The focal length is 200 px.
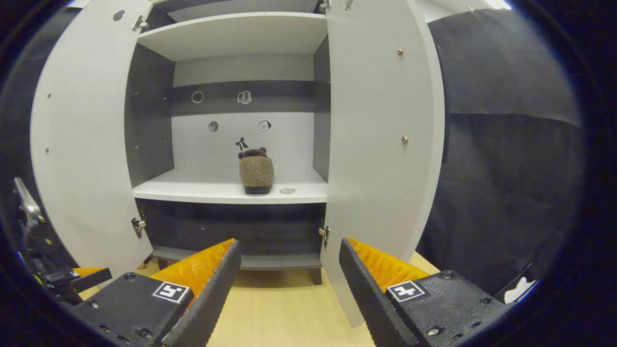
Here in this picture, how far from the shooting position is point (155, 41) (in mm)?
289

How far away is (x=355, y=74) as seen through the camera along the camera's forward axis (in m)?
0.251

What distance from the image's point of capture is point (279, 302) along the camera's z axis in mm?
407

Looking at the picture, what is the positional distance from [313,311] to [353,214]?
33.3 centimetres

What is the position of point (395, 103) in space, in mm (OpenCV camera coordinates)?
(93, -81, 180)

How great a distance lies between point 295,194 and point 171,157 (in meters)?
0.481

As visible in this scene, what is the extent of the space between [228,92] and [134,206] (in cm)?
48.6

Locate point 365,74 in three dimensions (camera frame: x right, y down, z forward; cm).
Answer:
(8.0, -14.6, 22.5)

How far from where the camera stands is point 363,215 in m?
0.261

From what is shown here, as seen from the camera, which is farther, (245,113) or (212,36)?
(245,113)

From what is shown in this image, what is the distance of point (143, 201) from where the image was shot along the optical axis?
377mm

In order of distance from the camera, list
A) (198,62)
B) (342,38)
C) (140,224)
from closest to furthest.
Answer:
(342,38) < (140,224) < (198,62)

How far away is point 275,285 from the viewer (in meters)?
0.475

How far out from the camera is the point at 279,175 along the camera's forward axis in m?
0.554

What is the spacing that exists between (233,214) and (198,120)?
39.3cm

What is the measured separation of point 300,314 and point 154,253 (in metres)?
0.417

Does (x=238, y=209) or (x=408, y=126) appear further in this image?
(x=238, y=209)

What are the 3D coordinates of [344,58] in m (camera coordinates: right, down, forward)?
(0.067, -0.214, 0.275)

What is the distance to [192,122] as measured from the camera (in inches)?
22.32

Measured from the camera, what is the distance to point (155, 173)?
1.527 ft

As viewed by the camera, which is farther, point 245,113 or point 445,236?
point 445,236

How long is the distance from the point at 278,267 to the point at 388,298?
404mm

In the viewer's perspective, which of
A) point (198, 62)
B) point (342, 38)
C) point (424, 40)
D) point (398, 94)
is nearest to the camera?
point (424, 40)
